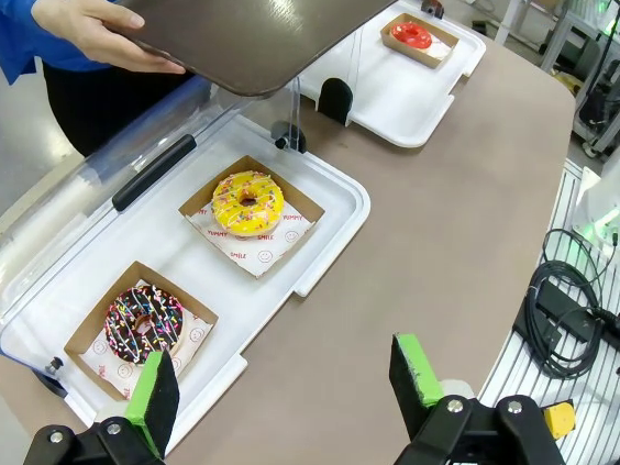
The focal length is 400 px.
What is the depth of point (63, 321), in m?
0.453
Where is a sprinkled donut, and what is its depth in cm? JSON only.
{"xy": [144, 318], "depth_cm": 42.1}
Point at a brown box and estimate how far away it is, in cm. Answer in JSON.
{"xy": [78, 344], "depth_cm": 42.2}
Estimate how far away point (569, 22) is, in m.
1.378
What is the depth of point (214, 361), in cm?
43.3
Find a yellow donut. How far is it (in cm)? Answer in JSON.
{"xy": [247, 199], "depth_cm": 51.7}
